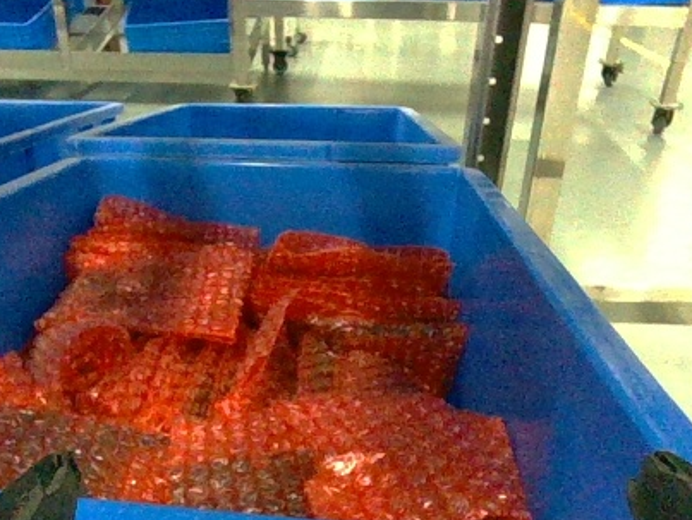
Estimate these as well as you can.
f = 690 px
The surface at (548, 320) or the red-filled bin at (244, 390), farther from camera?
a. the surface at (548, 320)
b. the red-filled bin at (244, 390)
b.
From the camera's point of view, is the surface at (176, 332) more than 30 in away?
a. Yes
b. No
b.
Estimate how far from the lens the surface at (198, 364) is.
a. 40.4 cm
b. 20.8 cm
a.
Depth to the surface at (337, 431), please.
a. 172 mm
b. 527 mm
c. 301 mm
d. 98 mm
c.
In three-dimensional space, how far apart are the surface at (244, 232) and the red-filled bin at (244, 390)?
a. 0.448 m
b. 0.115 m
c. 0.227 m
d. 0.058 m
c.
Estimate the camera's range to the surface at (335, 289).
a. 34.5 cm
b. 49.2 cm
b.
